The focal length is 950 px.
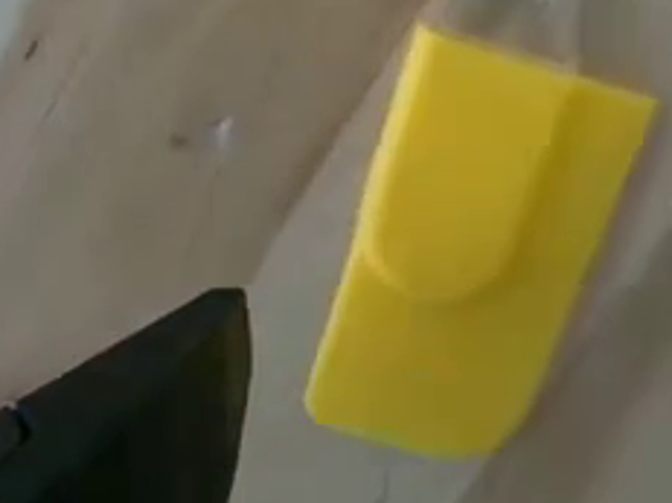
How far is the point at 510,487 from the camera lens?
0.143 meters

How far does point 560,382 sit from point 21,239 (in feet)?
0.259

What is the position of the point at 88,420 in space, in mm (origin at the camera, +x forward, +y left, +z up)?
(76, 19, -13)

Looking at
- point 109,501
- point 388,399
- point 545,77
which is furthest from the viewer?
point 388,399

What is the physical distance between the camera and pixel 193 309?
0.102 m

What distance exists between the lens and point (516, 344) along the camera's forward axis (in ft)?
0.428

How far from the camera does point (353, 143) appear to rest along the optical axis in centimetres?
12.5

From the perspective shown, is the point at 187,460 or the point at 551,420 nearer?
the point at 187,460

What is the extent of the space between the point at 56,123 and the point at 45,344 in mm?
34

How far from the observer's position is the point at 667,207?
0.123 metres

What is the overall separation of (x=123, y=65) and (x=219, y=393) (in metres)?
0.051

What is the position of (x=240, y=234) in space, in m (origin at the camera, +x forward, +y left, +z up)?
(0.133, 0.013, 0.003)

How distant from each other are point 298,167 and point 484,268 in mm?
29

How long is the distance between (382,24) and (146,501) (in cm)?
6.6

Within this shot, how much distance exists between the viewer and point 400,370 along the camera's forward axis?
0.134 meters

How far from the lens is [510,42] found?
118 mm

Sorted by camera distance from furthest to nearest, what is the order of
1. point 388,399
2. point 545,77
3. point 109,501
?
point 388,399 → point 545,77 → point 109,501

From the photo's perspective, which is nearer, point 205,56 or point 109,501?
point 109,501

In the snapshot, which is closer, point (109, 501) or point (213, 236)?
point (109, 501)

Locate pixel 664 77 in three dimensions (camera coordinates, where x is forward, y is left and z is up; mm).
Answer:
(117, -43, 22)

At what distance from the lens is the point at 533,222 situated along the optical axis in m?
0.123

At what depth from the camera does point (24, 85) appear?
128 mm

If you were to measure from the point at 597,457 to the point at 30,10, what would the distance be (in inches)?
3.97
